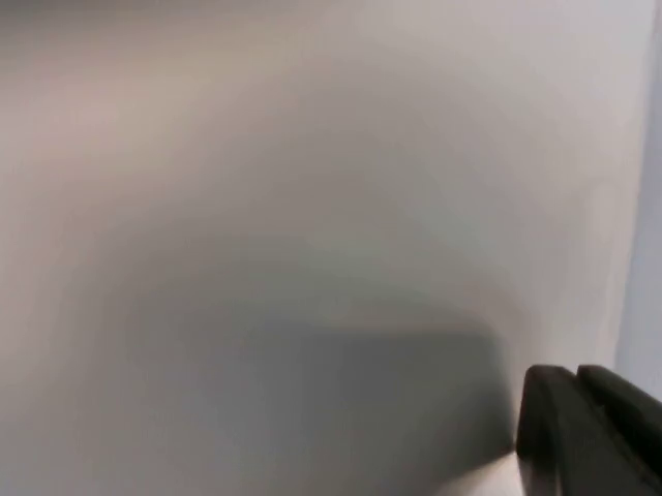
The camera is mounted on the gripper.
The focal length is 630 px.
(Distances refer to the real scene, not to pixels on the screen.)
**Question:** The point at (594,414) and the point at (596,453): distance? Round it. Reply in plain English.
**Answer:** A straight line from the point at (594,414) to the point at (596,453) would be 1 centimeter long.

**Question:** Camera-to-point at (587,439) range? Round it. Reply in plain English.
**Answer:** Along the camera's viewing axis, the point at (587,439) is 8 centimeters out.

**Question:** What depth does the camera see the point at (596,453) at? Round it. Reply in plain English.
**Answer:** The camera is separated from the point at (596,453) by 8 centimeters.

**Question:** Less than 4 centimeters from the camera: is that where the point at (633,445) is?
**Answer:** No.

